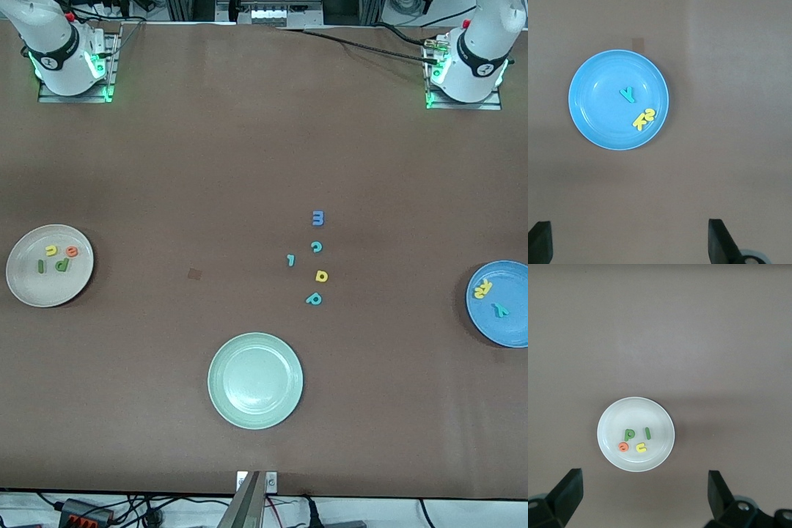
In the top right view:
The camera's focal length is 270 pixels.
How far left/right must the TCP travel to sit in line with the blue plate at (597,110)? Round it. left 9 cm
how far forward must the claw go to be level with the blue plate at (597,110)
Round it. 39 cm
